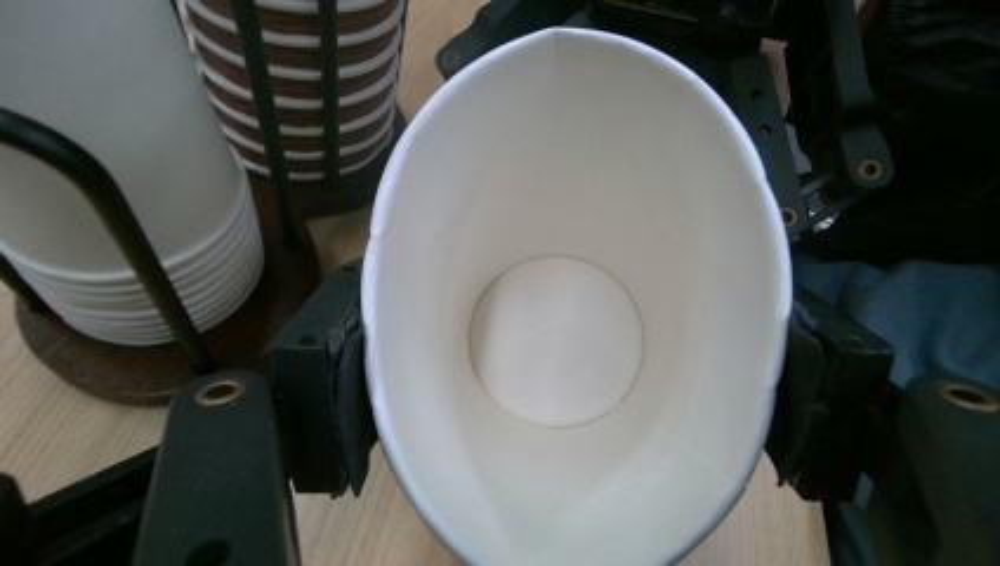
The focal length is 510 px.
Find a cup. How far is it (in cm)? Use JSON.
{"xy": [567, 343], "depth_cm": 14.1}
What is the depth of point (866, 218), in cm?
31.9
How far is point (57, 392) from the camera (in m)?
0.18
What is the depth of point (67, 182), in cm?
12.8
